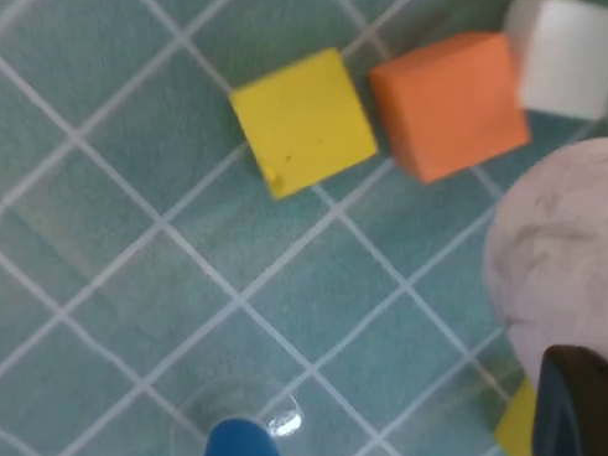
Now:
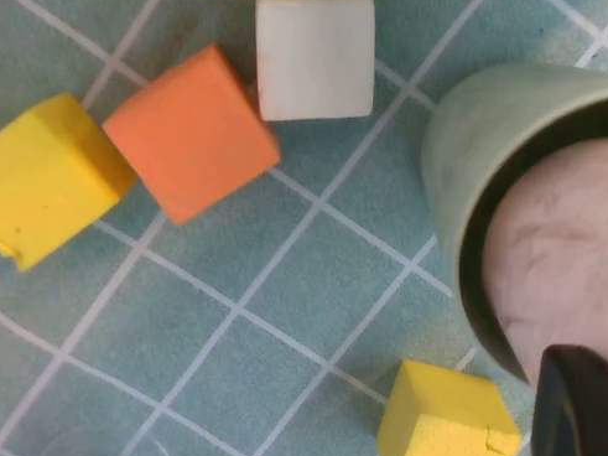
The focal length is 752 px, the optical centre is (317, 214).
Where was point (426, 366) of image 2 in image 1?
hidden
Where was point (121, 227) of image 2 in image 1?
[330, 188]
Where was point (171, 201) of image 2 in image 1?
[427, 160]
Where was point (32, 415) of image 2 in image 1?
[190, 357]
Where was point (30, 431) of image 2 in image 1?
[182, 373]
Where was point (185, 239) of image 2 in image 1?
[378, 211]
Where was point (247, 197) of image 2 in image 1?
[442, 183]
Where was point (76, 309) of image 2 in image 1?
[263, 258]
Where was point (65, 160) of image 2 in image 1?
[346, 104]
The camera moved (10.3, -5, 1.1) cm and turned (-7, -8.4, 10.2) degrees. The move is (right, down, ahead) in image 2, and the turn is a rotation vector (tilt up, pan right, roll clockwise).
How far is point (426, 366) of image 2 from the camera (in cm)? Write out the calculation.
Match in image 1: hidden, so can't triangulate
Estimated depth ≈ 27.1 cm
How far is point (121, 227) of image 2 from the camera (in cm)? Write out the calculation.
Match in image 1: (330, 188)
Lens distortion: small
Without the rotation = (330, 188) rotated by (7, 8.4, -10.2) degrees = (428, 83)
Shift in x = 428 - 121 = 307 px
Pixels from centre = 428 - 317 = 111 px
Depth = (focal length * move right - pixels from centre * move ahead) / shift = (752 * 10.3 - 111 * 1.1) / 307 = (7745.6 - 122.1) / 307 = 7623.5 / 307 = 24.8 cm
